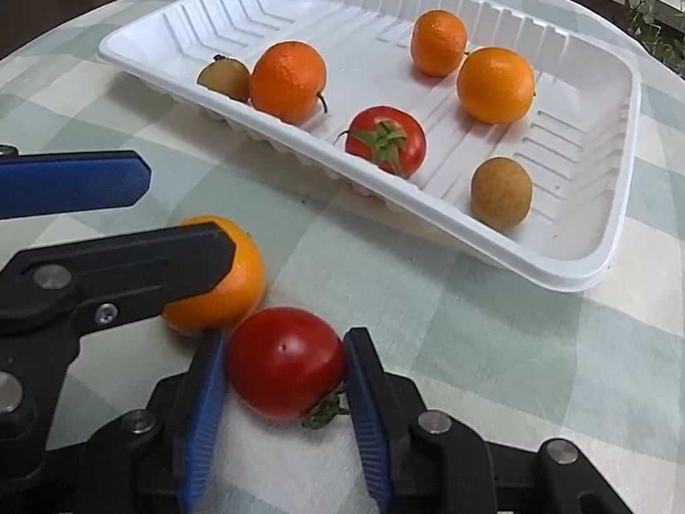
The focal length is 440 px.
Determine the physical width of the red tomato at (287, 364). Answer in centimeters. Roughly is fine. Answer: about 3 cm
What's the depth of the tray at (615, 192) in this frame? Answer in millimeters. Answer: about 125 mm
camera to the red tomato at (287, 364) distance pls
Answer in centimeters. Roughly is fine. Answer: about 10 cm
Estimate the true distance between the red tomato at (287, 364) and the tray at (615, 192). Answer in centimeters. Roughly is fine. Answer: about 13 cm
